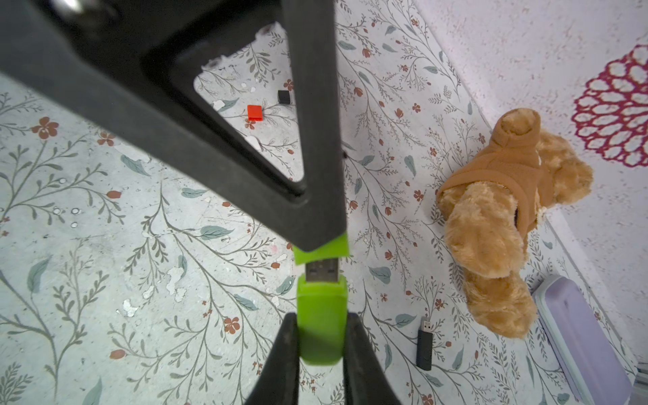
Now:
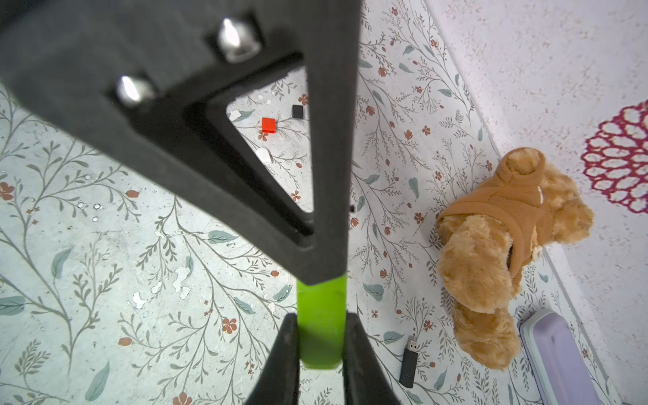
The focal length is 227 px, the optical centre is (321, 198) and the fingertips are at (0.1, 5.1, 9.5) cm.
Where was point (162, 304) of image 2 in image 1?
[155, 309]
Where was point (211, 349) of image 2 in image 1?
[214, 353]
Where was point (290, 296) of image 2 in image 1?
[294, 288]
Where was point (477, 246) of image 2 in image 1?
[483, 210]
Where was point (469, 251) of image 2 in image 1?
[475, 216]
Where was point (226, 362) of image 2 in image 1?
[232, 364]
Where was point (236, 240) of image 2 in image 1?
[231, 234]
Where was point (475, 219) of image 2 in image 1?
[477, 187]
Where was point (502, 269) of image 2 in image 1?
[511, 229]
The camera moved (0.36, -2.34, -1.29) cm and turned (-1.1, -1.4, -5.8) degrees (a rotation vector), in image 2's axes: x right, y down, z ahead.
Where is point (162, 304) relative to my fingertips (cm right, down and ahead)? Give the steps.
Match in image 1: (155, 309)
Lens distortion: small
Corrected for the turn = (155, 309) rotated by (1.1, 1.4, 5.8) degrees = (155, 285)
Shift in y = 285 - 304 = -19 px
Pixels from centre = 285 - 198 = 87 px
Depth = (focal length · move down - pixels from centre · move ahead) / shift = (227 · (-2.34) - 87 · (-1.29)) / (-19) = (-531.18 - (-112.23)) / (-19) = -418.95 / (-19) = 22.1 cm
Right of the camera ≈ -15.6 cm
Down from the camera ≈ 9.7 cm
From the fingertips = (right, down, depth) - fingertips = (-15.6, 9.7, 22.1) - (0.1, 5.1, 9.5) = (-15.7, 4.6, 12.6) cm
Between the fingers? no
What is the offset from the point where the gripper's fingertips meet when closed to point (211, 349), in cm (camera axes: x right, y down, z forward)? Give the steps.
Match in image 1: (214, 353)
Lens distortion: small
Corrected for the turn = (214, 353) rotated by (1.1, 1.4, 5.8) degrees = (207, 334)
Shift in y = 334 - 349 = -15 px
Pixels from centre = 334 - 198 = 136 px
Depth = (focal length · move down - pixels from centre · move ahead) / shift = (227 · (-2.34) - 136 · (-1.29)) / (-15) = (-531.18 - (-175.44)) / (-15) = -355.74 / (-15) = 23.7 cm
Right of the camera ≈ -11.5 cm
Down from the camera ≈ 14.8 cm
From the fingertips = (right, down, depth) - fingertips = (-11.5, 14.8, 23.7) - (0.1, 5.1, 9.5) = (-11.6, 9.7, 14.2) cm
Between the fingers? no
